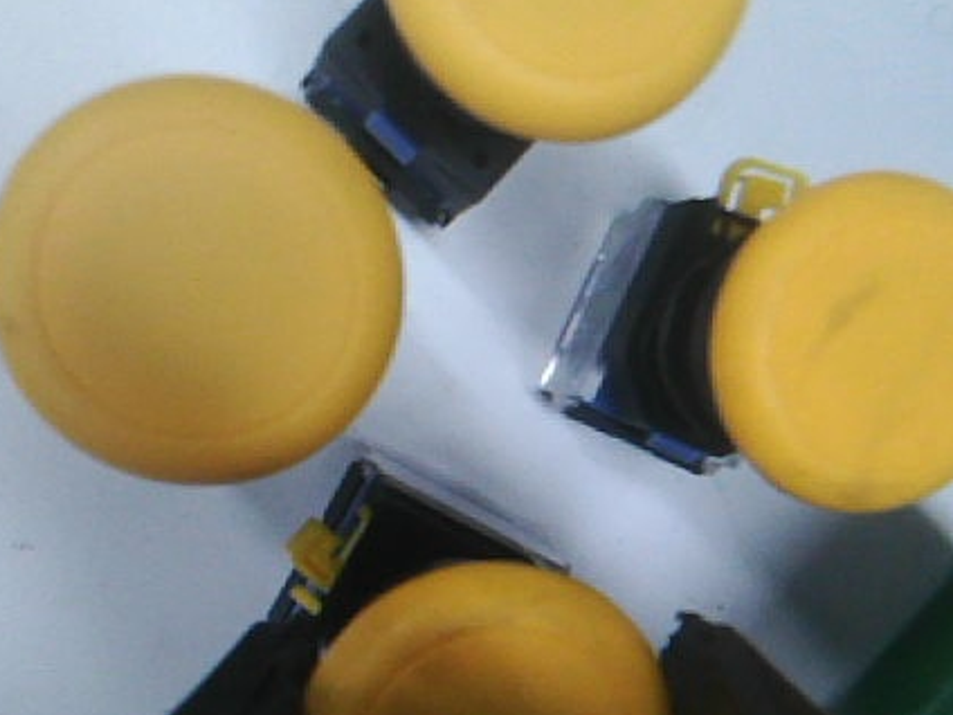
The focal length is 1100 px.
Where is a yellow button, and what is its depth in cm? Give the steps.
Location: (196, 266)
Opposite edges: (194, 77), (194, 480)
Size in the image = 480 - 77 = 403 px
Real size ≈ 3.8 cm
Depth = focal length · real size / size in the image = 1100 · 3.8 / 403 = 10.4 cm
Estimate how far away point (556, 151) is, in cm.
18.8
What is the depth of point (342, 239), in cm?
10.6
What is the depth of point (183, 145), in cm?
10.1
